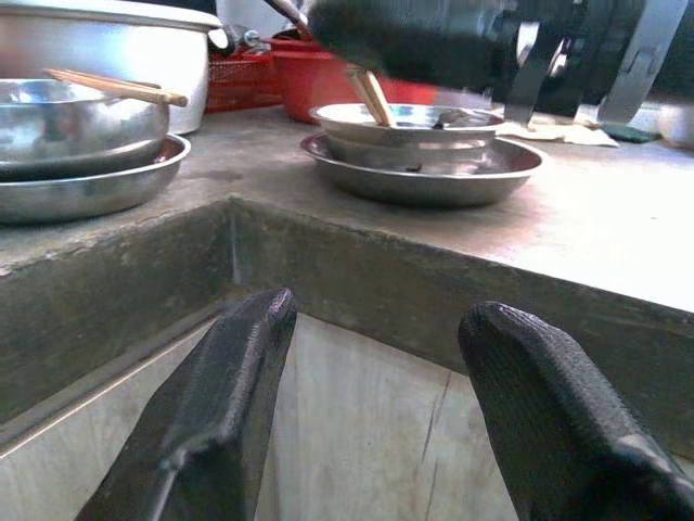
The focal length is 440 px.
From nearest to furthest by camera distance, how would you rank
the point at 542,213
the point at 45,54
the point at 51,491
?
the point at 51,491 < the point at 542,213 < the point at 45,54

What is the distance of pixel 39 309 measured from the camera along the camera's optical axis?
213mm

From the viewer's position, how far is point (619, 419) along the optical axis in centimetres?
6.1

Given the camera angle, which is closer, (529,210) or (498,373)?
(498,373)

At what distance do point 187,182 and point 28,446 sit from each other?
193 millimetres

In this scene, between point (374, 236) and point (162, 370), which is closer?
point (374, 236)

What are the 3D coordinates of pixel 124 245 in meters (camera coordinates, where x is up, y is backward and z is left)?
(0.007, -0.245, 0.128)

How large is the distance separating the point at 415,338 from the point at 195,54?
0.375 m

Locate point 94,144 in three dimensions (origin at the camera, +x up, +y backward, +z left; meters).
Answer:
(0.062, -0.235, 0.139)

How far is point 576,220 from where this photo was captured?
11.55 inches

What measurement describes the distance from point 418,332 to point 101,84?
0.237m

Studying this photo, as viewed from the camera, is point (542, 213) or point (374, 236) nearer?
point (374, 236)

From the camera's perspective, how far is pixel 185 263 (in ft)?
0.940

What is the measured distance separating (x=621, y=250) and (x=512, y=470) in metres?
0.220

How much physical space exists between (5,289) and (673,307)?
30.0 cm

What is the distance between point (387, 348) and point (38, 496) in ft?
0.722

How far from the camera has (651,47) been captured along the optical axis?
0.174 meters

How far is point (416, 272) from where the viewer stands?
251mm

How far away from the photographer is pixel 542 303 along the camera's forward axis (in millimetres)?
219

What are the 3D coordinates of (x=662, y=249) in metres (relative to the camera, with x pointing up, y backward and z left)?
(0.006, -0.256, -0.182)

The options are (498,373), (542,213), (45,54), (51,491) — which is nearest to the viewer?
(498,373)

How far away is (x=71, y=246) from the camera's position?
225mm

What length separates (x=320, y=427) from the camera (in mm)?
392
